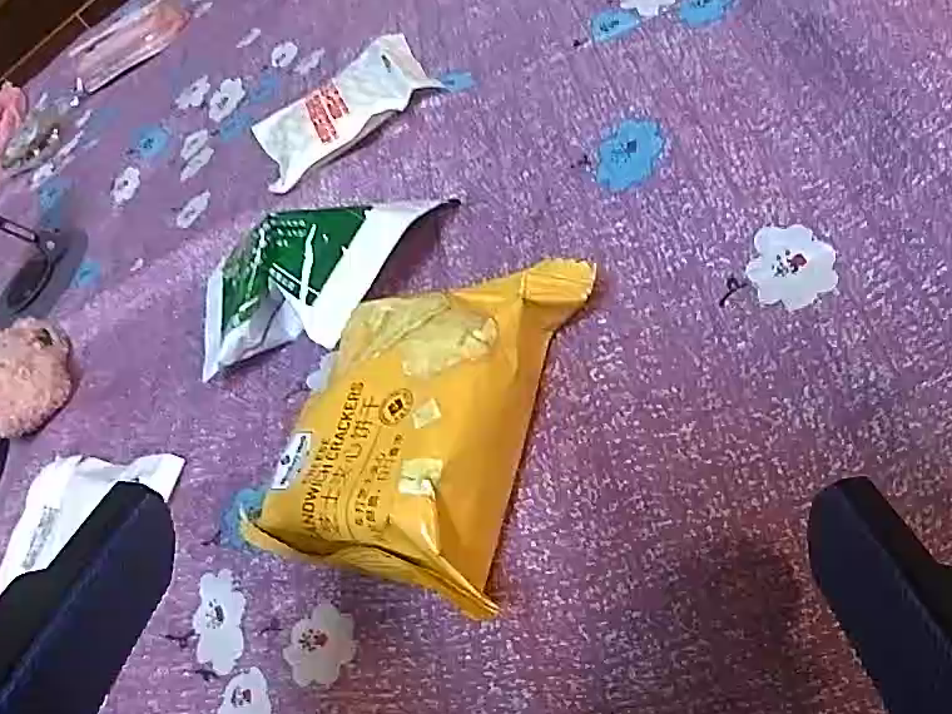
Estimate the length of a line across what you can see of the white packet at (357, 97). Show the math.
True size ≈ 6.9 cm
Edge pixels: (271, 156), (415, 58)
Size in pixels = √((415 − 271)² + (156 − 58)²) = 174 px
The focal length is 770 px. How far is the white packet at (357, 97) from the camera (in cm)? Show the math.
Depth = focal length × true size ÷ size in pixels = 770 × 6.9 ÷ 174 = 30.5 cm
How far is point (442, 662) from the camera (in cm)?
13.4
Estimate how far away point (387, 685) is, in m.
0.135
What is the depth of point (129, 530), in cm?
9.0
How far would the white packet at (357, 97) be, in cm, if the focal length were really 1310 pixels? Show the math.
Depth = focal length × true size ÷ size in pixels = 1310 × 6.9 ÷ 174 = 51.9 cm
